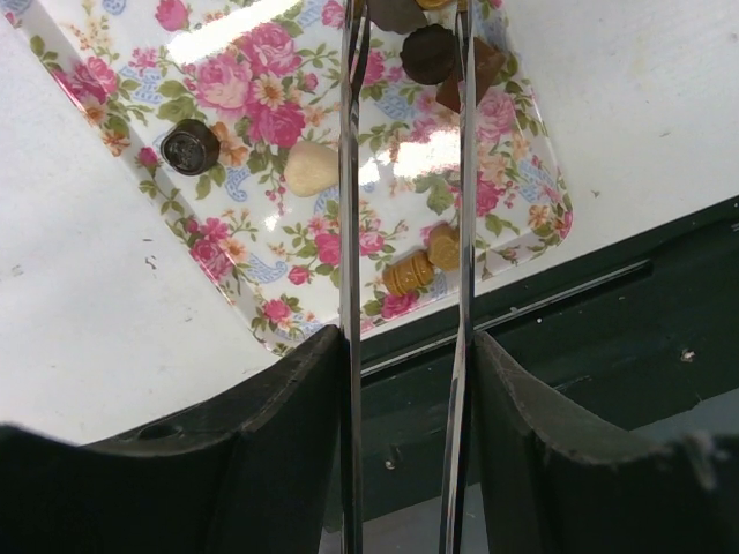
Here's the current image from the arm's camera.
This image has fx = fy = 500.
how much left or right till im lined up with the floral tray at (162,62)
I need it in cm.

left 13.1

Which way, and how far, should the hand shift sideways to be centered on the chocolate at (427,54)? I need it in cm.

right 0.5

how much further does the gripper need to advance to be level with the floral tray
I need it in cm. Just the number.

16.6

